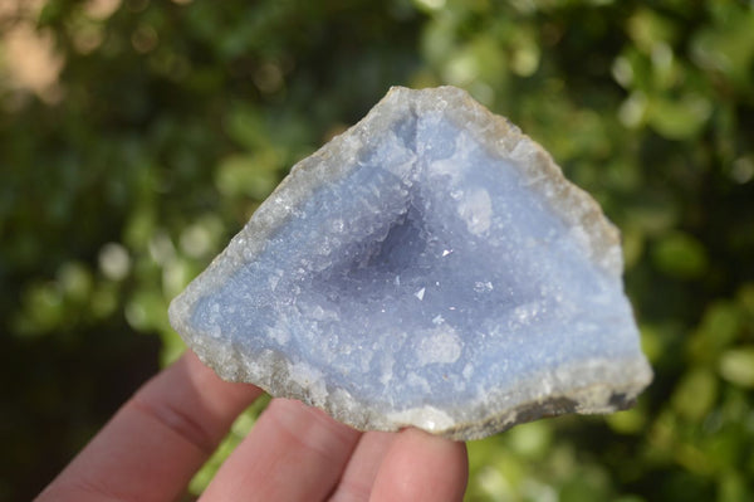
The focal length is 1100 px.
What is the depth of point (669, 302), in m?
0.433
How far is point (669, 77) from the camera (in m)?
0.397
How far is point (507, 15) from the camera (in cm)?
40.4
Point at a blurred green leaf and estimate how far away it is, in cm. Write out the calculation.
Position in the image: (680, 256)
Opposite edges: (655, 247), (706, 266)
Size in pixels = sqrt((706 - 655)^2 + (266 - 247)^2) = 54 px
True size: about 2.0 cm
Distance = focal length * true size / size in pixels = 1100 * 2.0 / 54 = 40.7 cm
